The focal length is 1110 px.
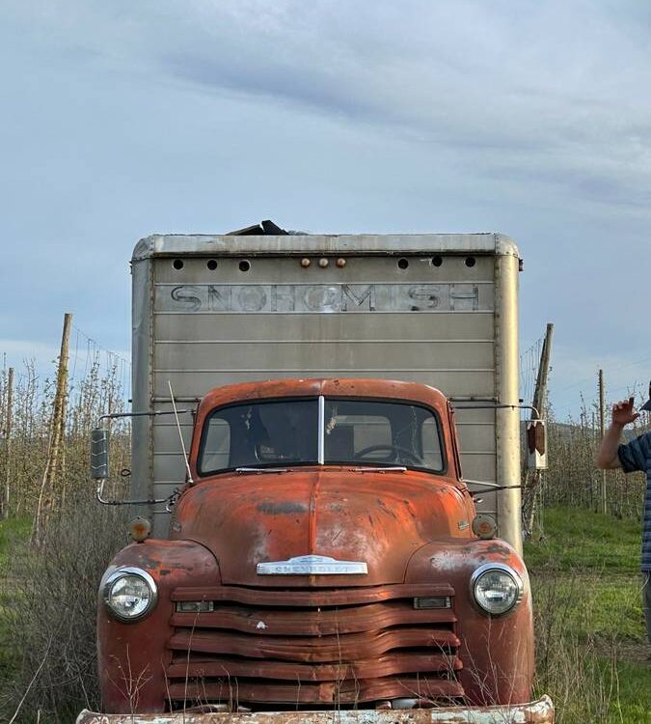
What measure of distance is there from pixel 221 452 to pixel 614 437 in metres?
2.63

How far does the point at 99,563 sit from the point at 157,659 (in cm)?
317

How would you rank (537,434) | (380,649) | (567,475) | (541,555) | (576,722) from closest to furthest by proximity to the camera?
(380,649) < (576,722) < (537,434) < (541,555) < (567,475)

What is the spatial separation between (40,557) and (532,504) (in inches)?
437

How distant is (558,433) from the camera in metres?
26.4

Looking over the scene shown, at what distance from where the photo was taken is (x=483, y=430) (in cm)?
796

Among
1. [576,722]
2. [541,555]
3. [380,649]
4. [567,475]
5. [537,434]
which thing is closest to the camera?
[380,649]

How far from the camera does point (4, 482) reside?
22.3 meters

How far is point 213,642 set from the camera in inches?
193

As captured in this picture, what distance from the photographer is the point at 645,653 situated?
30.7 feet

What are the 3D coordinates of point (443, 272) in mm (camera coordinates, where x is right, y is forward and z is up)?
(859, 8133, 651)

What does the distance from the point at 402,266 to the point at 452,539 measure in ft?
9.85

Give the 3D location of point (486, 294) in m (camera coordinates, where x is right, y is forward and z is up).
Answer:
(1.17, 8.11, 0.49)

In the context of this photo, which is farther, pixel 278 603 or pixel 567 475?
pixel 567 475

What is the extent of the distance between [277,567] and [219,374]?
3.38 meters

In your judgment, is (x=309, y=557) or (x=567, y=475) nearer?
(x=309, y=557)

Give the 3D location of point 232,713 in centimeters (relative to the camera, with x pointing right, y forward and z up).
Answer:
(-37, 449, -142)

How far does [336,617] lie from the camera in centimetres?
482

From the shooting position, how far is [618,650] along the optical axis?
8.98 meters

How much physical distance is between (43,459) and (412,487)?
16824 millimetres

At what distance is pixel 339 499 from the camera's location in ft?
17.6

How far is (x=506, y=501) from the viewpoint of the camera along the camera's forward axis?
783cm
